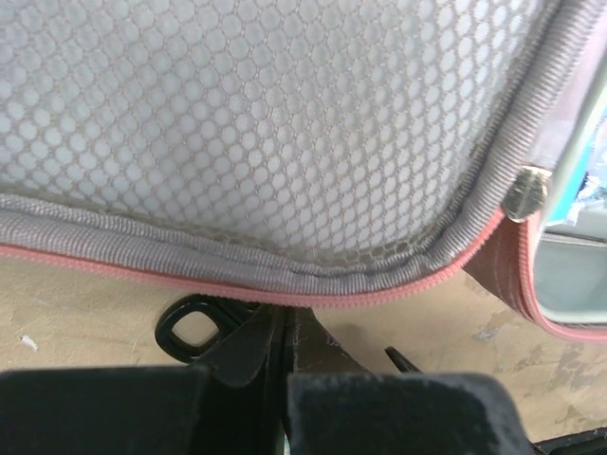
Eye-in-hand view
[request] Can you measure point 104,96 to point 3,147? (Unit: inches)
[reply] 0.9 in
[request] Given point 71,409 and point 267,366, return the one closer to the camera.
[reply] point 71,409
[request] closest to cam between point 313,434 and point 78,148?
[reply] point 313,434
